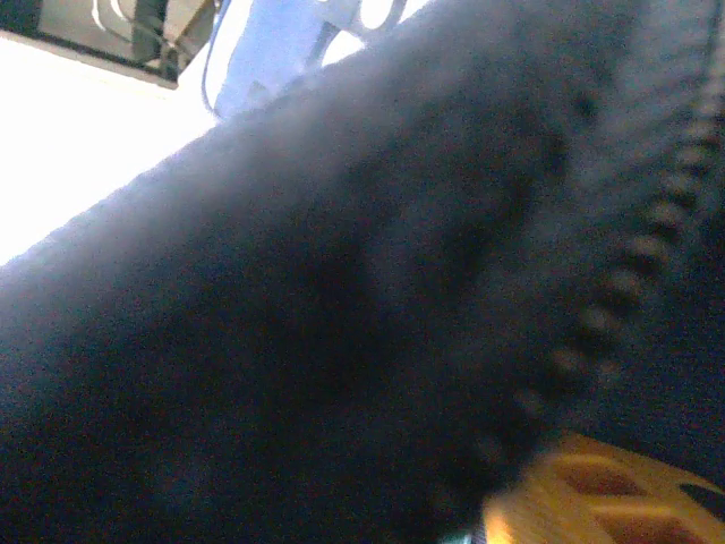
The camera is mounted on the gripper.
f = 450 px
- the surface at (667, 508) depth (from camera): 5.8 centimetres
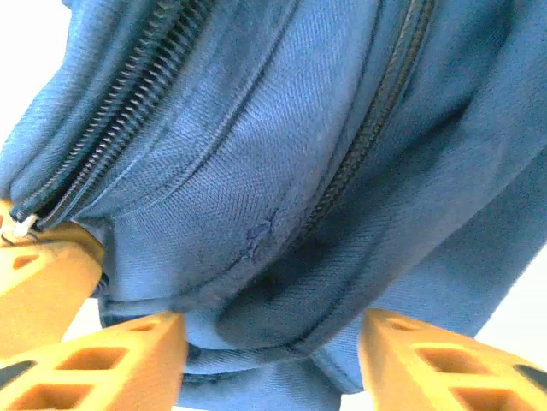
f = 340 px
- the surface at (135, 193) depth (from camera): 8.5 centimetres
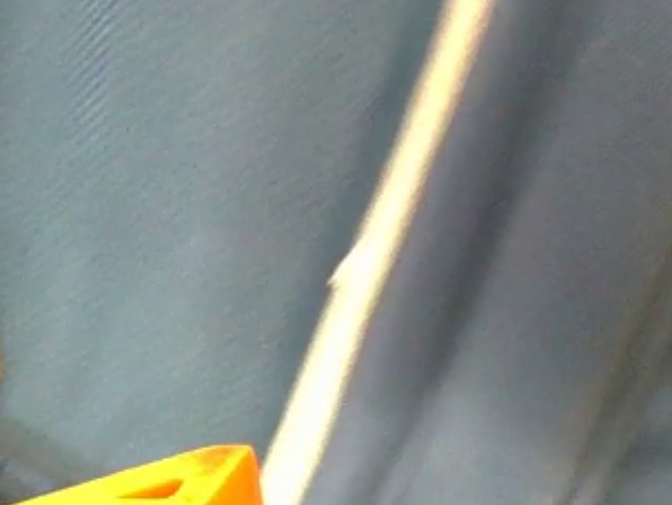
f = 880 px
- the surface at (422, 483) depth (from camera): 16.0 centimetres
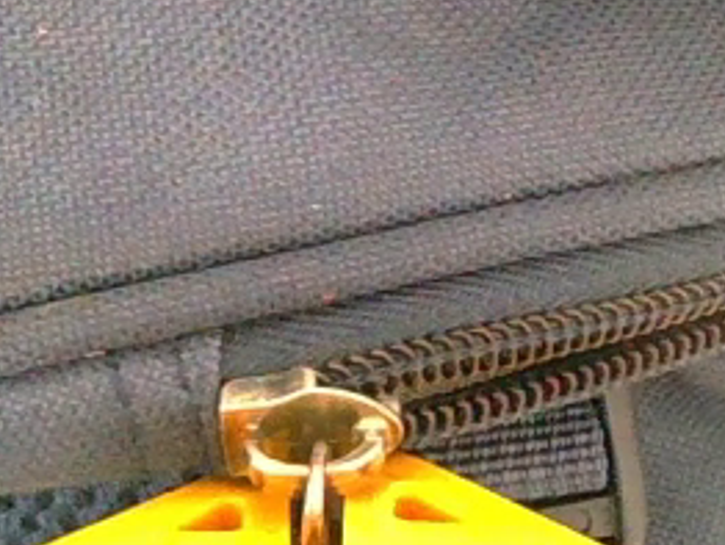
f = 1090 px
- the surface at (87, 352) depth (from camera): 8.5 centimetres
